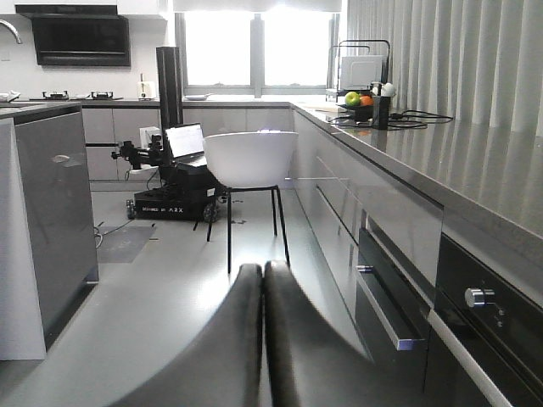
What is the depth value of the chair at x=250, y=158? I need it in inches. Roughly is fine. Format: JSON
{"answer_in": 87}
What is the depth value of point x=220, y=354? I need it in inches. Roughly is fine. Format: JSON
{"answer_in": 3}
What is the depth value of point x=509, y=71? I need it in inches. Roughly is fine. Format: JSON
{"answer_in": 65}
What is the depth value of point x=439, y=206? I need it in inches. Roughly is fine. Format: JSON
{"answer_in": 34}
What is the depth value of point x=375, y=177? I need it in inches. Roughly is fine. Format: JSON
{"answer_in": 51}
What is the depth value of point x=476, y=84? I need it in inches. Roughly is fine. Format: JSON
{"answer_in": 74}
